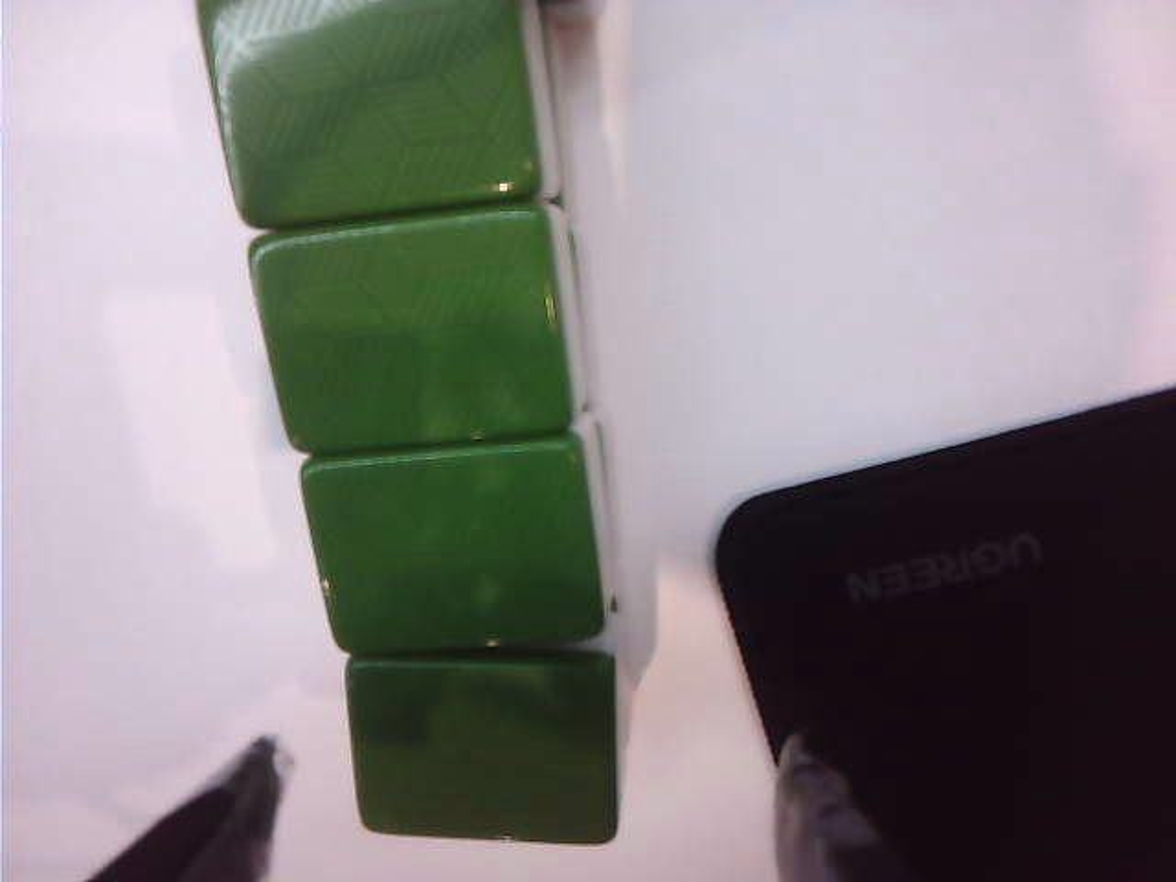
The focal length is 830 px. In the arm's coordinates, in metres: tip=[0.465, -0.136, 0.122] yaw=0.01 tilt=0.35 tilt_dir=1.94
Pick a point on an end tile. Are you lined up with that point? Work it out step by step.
End tile: at (482, 745)
Spot straight below the gripper: (571, 653)
Gap right in the picture ≈ -0.014 m
Gap up in the picture ≈ -0.017 m
Picture right, in the arm's axes = (cos(yaw), sin(yaw)) = (cos(0.01), sin(0.01)) = (1.000, 0.010)
Picture up, in the arm's axes = (-sin(yaw), cos(yaw)) = (-0.010, 1.000)
Move = gap right × picture right + gap up × picture up = -0.014 × (1.000, 0.010) + (-0.017) × (-0.010, 1.000) = (-0.014, -0.017) m
Goal = tip + move = (0.465, -0.136) + (-0.014, -0.017) = (0.451, -0.153) m
Distance to move = √((-0.014)² + (-0.017)²) = 0.022 m
Lined up (within 0.02 m)? 0.022 ≥ 0.02, so no
